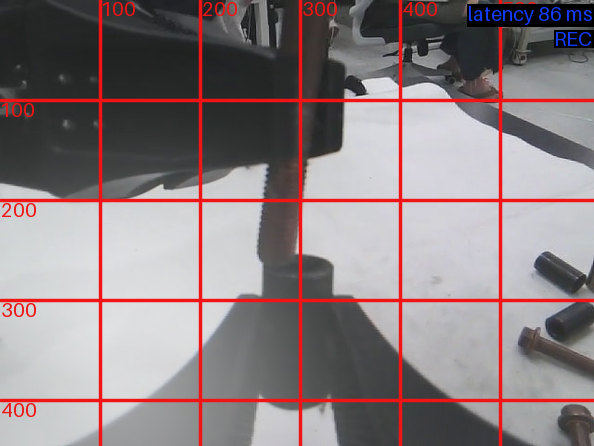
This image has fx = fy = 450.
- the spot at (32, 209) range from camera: 47.7 cm.
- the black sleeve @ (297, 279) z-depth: 10.4 cm.
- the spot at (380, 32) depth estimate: 249.1 cm.
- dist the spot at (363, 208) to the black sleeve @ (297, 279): 36.9 cm.
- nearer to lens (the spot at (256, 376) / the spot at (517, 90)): The spot at (256, 376).
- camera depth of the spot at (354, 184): 50.6 cm.
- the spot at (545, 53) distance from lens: 341.1 cm.
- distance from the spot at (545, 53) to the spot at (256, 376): 395.9 cm.
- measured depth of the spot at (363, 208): 46.6 cm.
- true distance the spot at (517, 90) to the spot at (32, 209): 288.6 cm.
